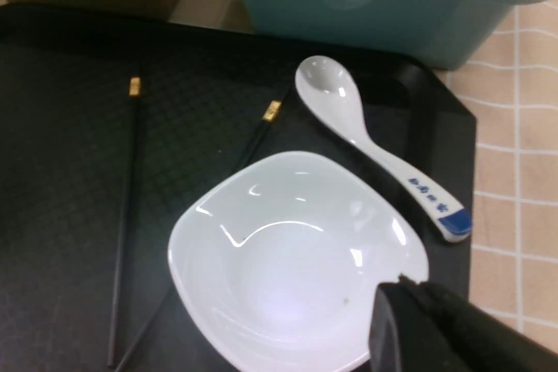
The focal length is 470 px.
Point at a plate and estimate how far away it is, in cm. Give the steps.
Position in the image: (289, 248)
Opposite edges: (216, 348), (370, 187)
Size in the image = sqrt((370 - 216)^2 + (348 - 187)^2) = 223 px
Physical size: about 12.4 cm
Depth = focal length * physical size / size in the image = 470 * 12.4 / 223 = 26.1 cm
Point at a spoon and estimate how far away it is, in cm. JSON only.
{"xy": [376, 150], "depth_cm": 30.0}
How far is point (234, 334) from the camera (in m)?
0.243
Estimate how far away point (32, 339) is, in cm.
27.0
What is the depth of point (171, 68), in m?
0.370
